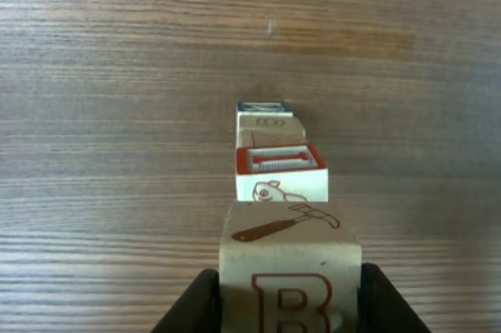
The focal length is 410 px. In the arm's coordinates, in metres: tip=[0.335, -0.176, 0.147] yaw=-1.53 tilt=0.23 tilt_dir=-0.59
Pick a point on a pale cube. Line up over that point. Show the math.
Pale cube: pixel (291, 251)
Where the gripper would land: (284, 288)
Error right in the image ~ 0.002 m
Error up in the image ~ 0.013 m
Image right, in the arm's axes = (cos(yaw), sin(yaw)) = (cos(-1.53), sin(-1.53)) = (0.041, -0.999)
Image up, in the arm's axes = (-sin(yaw), cos(yaw)) = (0.999, 0.041)
Move = error right * image right + error up * image up = 0.002 * (0.041, -0.999) + 0.013 * (0.999, 0.041) = (0.013, -0.001) m
Goal = tip + move = (0.335, -0.176) + (0.013, -0.001) = (0.348, -0.177) m
Length of the move = sqrt(0.013**2 + (-0.001)**2) = 0.013 m
Already lined up (within 0.02 m)? 0.013 < 0.02, so yes
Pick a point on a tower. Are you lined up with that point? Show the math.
Tower: pixel (281, 173)
Where the gripper would land: (284, 288)
Error right in the image ~ 0.004 m
Error up in the image ~ 0.016 m
Image right, in the arm's axes = (cos(yaw), sin(yaw)) = (cos(-1.53), sin(-1.53)) = (0.041, -0.999)
Image up, in the arm's axes = (-sin(yaw), cos(yaw)) = (0.999, 0.041)
Move = error right * image right + error up * image up = 0.004 * (0.041, -0.999) + 0.016 * (0.999, 0.041) = (0.016, -0.003) m
Goal = tip + move = (0.335, -0.176) + (0.016, -0.003) = (0.351, -0.179) m
Length of the move = sqrt(0.016**2 + (-0.003)**2) = 0.016 m
Lined up (within 0.02 m)? 0.016 < 0.02, so yes
